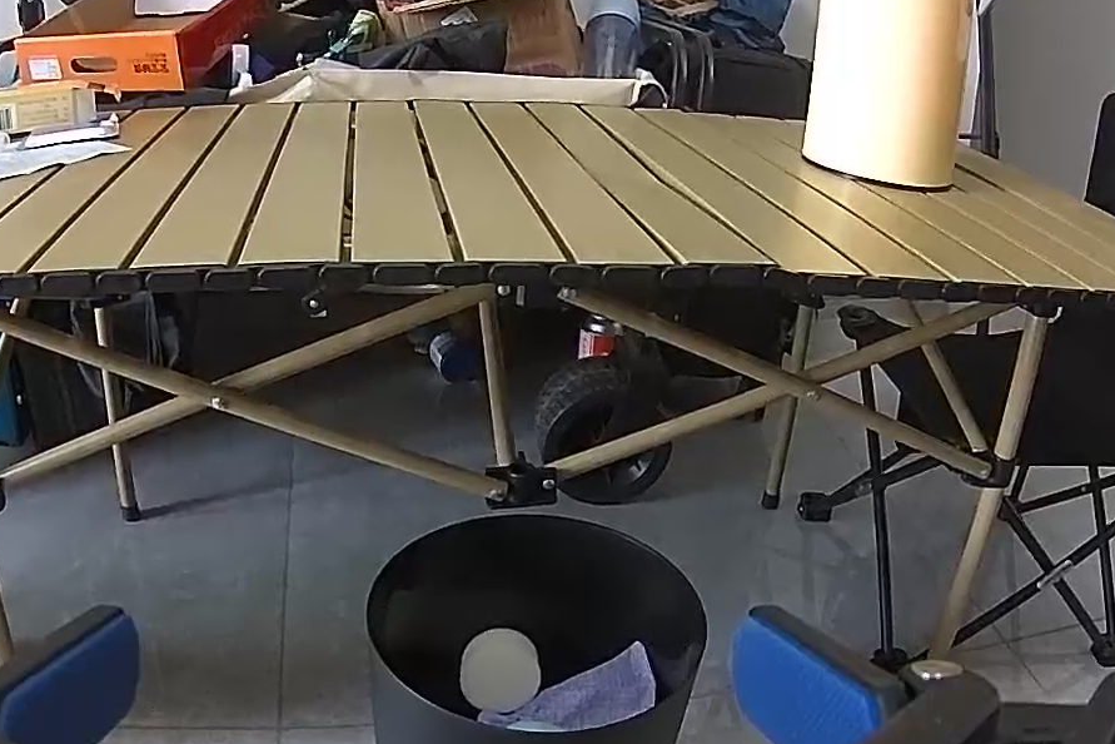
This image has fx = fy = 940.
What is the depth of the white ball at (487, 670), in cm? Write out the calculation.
Real span: about 6.1 cm
Edge pixels: (460, 674), (539, 665)
Apparent span = sqrt((539 - 460)^2 + (674 - 665)^2) = 80 px
Distance from the camera = focal length * real span / apparent span = 940 * 6.1 / 80 = 71.7 cm
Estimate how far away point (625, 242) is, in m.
0.533
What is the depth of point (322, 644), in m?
0.939
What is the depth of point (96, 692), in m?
0.118
